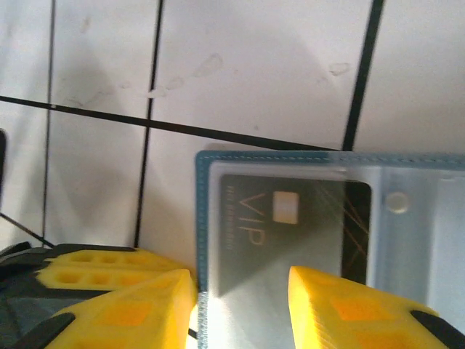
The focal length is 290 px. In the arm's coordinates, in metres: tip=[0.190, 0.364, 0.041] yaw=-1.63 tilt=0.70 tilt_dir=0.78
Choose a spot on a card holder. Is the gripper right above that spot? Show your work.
Card holder: pixel (204, 219)
Going straight down, the gripper lands at: (262, 268)
Gap right in the picture ≈ -0.028 m
Gap up in the picture ≈ 0.016 m
Picture right, in the arm's axes = (cos(yaw), sin(yaw)) = (cos(-1.63), sin(-1.63)) = (-0.059, -0.998)
Picture up, in the arm's axes = (-sin(yaw), cos(yaw)) = (0.998, -0.059)
Move = gap right * picture right + gap up * picture up = -0.028 * (-0.059, -0.998) + 0.016 * (0.998, -0.059) = (0.018, 0.027) m
Goal = tip + move = (0.190, 0.364) + (0.018, 0.027) = (0.208, 0.391) m
Length of the move = sqrt(0.018^2 + 0.027^2) = 0.032 m
Lined up (within 0.02 m)? 0.032 >= 0.02, so no
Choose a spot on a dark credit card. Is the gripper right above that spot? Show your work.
Dark credit card: pixel (290, 226)
Going straight down, the gripper lands at: (262, 268)
Gap right in the picture ≈ 0.012 m
Gap up in the picture ≈ 0.017 m
Picture right, in the arm's axes = (cos(yaw), sin(yaw)) = (cos(-1.63), sin(-1.63)) = (-0.059, -0.998)
Picture up, in the arm's axes = (-sin(yaw), cos(yaw)) = (0.998, -0.059)
Move = gap right * picture right + gap up * picture up = 0.012 * (-0.059, -0.998) + 0.017 * (0.998, -0.059) = (0.016, -0.013) m
Goal = tip + move = (0.190, 0.364) + (0.016, -0.013) = (0.206, 0.351) m
Length of the move = sqrt(0.016^2 + (-0.013)^2) = 0.021 m
Lined up (within 0.02 m)? 0.021 >= 0.02, so no
